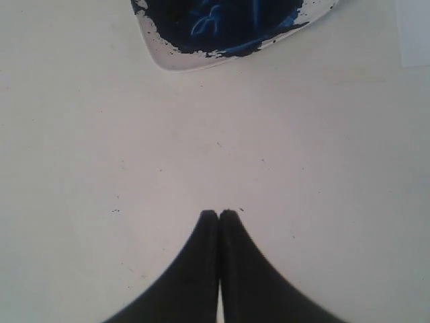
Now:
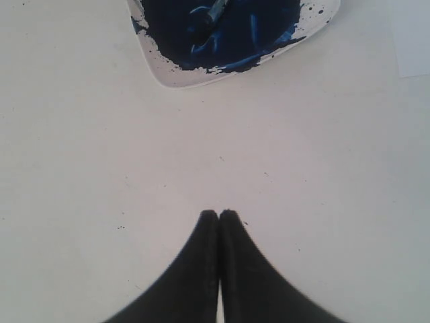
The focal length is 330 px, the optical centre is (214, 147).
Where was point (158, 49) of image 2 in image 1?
[157, 31]
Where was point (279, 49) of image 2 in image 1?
[280, 34]
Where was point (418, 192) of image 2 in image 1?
[415, 183]
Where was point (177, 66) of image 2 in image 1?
[176, 49]
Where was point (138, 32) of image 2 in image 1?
[136, 12]
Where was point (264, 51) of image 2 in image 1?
[265, 36]
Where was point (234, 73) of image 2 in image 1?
[234, 57]
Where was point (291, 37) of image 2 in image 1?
[294, 22]
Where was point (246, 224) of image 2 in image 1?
[243, 213]
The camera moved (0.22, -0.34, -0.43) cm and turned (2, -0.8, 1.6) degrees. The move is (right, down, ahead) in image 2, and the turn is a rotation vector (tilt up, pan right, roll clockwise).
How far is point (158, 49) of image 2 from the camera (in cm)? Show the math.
Match in image 1: (157, 31)
Lens distortion: small
Corrected for the turn = (157, 31) rotated by (-2, 0.8, -1.6) degrees = (159, 46)
Disparity in y = 46 - 49 = -3 px, too small to triangulate
Depth by eye ≈ 42.1 cm
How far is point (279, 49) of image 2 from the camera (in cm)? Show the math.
Match in image 1: (280, 34)
Lens distortion: small
Corrected for the turn = (280, 34) rotated by (-2, 0.8, -1.6) degrees = (281, 45)
Disparity in y = 45 - 49 = -4 px, too small to triangulate
Depth by eye ≈ 38.3 cm
